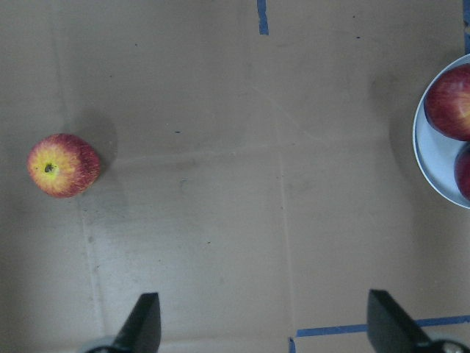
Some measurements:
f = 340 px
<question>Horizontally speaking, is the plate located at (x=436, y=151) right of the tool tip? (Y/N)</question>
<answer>Y</answer>
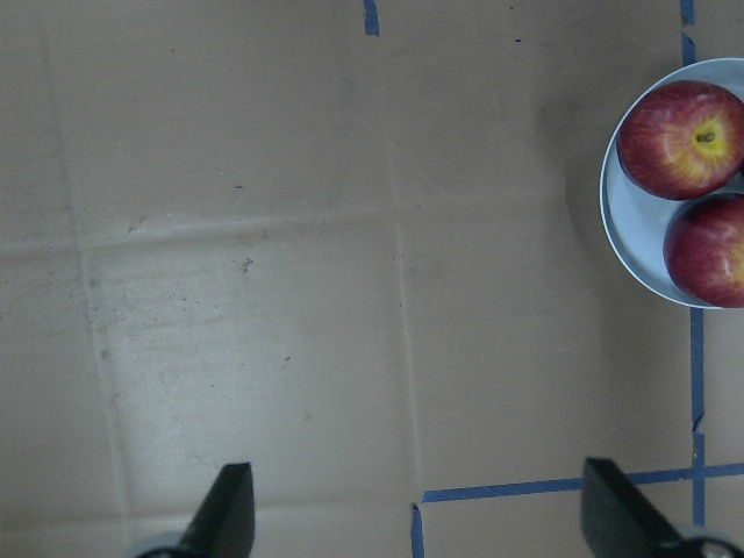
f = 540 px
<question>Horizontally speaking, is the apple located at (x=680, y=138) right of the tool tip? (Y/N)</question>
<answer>Y</answer>
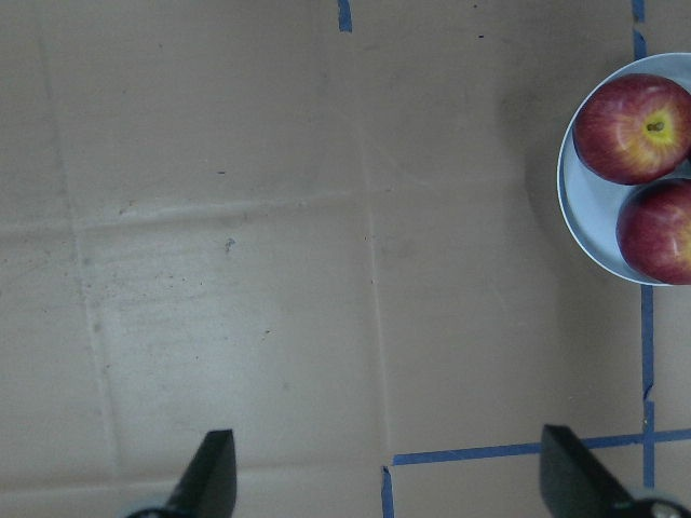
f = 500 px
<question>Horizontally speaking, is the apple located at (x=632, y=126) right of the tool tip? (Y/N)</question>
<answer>Y</answer>
